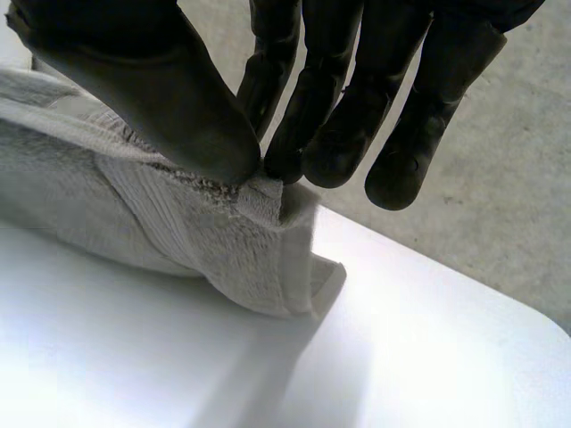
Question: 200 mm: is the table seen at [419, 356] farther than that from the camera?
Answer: yep

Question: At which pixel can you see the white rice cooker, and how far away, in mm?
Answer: not in the image

